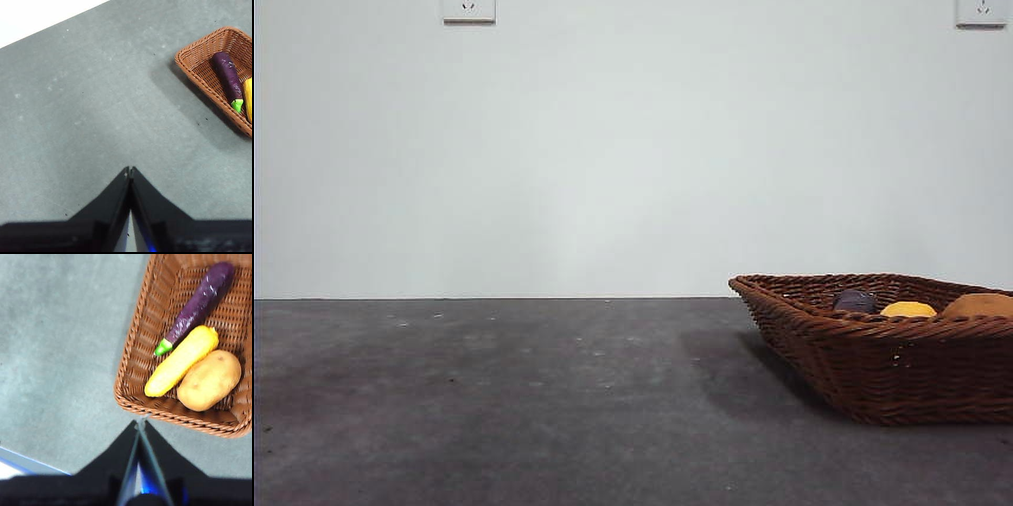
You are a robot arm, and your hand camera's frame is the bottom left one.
distance from camera to the eggplant at pixel column 201, row 299?
(a) 36.8 cm
(b) 54.7 cm
(c) 24.7 cm
a
camera to the basket at pixel column 133, row 361 distance pls
(a) 38.4 cm
(b) 83.3 cm
(c) 180.7 cm
a
Say the depth of the table at pixel column 28, row 323.
(a) 54.6 cm
(b) 114.9 cm
a
please estimate depth for the bumpy yellow vegetable at pixel column 182, row 360
(a) 35.6 cm
(b) 69.7 cm
a
Is it the spot at column 212, row 306 or the potato at pixel column 209, row 380 that's farther from the camera?
(a) the spot at column 212, row 306
(b) the potato at pixel column 209, row 380
a
How far is the spot at column 9, row 357 from me, looking through this camera?
(a) 54.5 cm
(b) 100.0 cm
(c) 183.6 cm
(d) 337.1 cm
a
